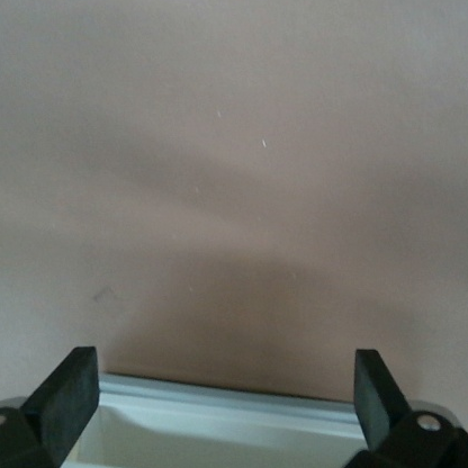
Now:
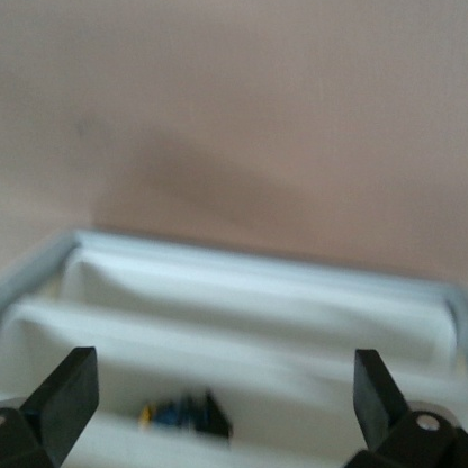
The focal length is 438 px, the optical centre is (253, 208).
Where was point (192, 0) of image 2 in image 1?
[192, 214]
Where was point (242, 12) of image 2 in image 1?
[232, 224]
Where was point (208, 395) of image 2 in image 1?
out of view
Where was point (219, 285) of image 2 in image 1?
[218, 423]
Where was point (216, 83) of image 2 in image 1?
[212, 271]
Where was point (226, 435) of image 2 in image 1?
out of view
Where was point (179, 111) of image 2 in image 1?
[181, 289]
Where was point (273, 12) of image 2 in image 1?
[256, 225]
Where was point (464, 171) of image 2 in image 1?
[406, 334]
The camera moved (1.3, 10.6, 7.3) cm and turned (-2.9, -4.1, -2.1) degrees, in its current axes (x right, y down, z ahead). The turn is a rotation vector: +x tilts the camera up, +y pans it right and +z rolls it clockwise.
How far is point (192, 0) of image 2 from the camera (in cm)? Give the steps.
Match in image 1: (192, 214)
Lens distortion: small
Without the rotation = (192, 214) rotated by (2.9, 4.1, 2.1) degrees = (224, 190)
Shift in y = 190 - 0 = 190 px
Pixels from centre = 190 - 208 = -18 px
Depth = (focal length * move down - pixels from centre * move ahead) / shift = (438 * 10.6 - (-18) * 7.3) / 190 = (4642.8 - (-131.4)) / 190 = 4774.2 / 190 = 25.1 cm
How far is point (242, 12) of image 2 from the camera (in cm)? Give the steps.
Match in image 1: (232, 224)
Lens distortion: small
Without the rotation = (232, 224) rotated by (2.9, 4.1, 2.1) degrees = (263, 202)
Shift in y = 202 - 12 = 190 px
Pixels from centre = 202 - 208 = -6 px
Depth = (focal length * move down - pixels from centre * move ahead) / shift = (438 * 10.6 - (-6) * 7.3) / 190 = (4642.8 - (-43.8)) / 190 = 4686.6 / 190 = 24.7 cm
